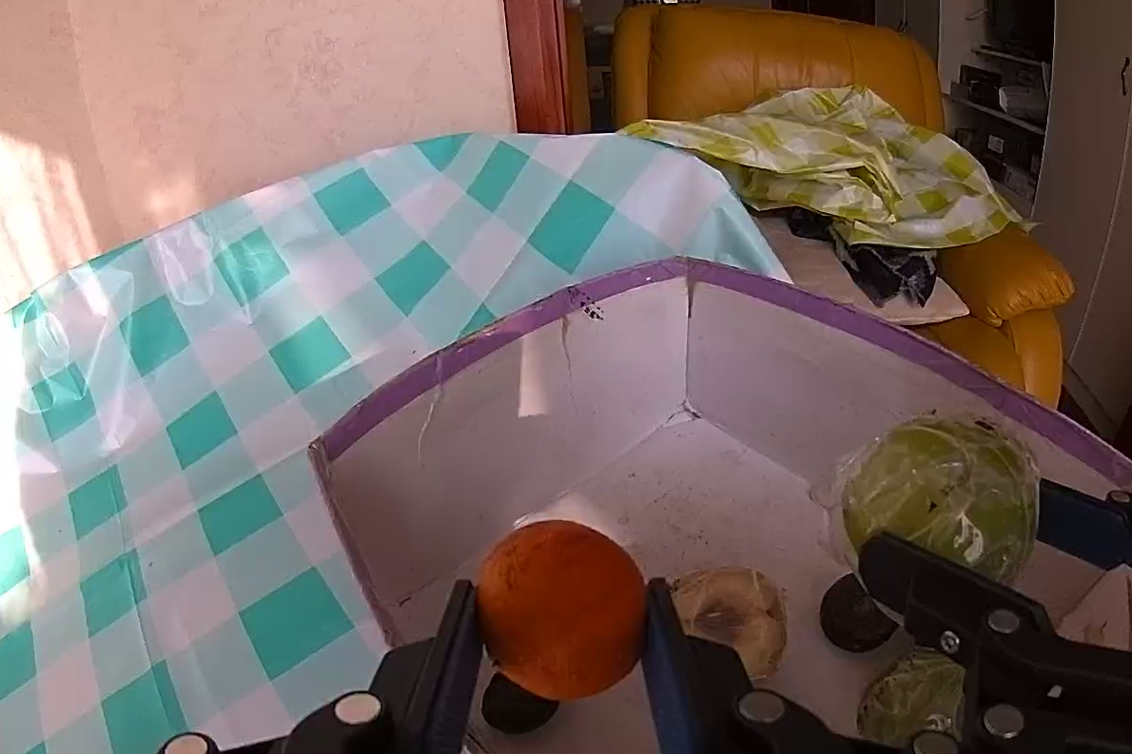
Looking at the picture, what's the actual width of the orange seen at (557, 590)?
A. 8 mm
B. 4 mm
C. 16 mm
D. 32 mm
D
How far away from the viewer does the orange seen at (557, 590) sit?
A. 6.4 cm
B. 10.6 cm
B
